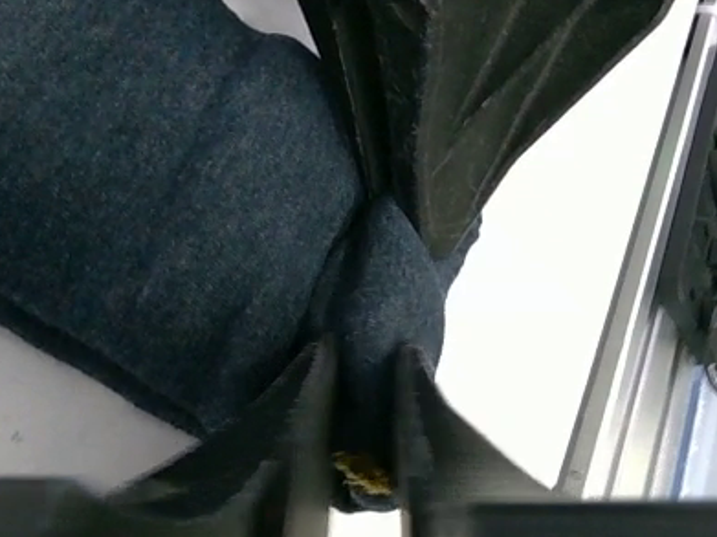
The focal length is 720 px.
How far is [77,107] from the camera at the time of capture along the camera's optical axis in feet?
0.432

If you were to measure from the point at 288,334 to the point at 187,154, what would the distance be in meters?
0.041

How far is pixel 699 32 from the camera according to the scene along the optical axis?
0.397 m

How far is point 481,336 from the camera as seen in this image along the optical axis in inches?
8.66

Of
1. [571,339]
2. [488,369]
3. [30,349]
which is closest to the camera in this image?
[30,349]

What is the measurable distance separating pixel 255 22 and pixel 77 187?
66mm

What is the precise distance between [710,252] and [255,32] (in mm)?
258

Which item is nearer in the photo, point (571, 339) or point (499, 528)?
point (499, 528)

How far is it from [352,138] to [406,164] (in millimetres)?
20

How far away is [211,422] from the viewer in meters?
0.141

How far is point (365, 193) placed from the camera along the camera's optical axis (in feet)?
0.549

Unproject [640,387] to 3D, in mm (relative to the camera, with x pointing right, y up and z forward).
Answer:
(116, -49, 289)

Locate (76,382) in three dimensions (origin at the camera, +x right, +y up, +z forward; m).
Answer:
(-0.051, -0.021, 0.133)

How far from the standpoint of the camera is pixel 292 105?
15.5cm

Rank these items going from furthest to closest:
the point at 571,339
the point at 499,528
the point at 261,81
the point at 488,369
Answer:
the point at 571,339, the point at 488,369, the point at 261,81, the point at 499,528

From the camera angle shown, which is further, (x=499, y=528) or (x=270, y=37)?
(x=270, y=37)

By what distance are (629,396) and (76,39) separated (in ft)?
0.779

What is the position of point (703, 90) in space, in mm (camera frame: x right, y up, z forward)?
(185, 96, 375)

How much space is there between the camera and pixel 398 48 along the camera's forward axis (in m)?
0.121

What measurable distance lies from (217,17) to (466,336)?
0.374 feet

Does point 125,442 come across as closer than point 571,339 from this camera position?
Yes

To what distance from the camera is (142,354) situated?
134mm

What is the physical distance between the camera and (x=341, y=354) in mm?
142
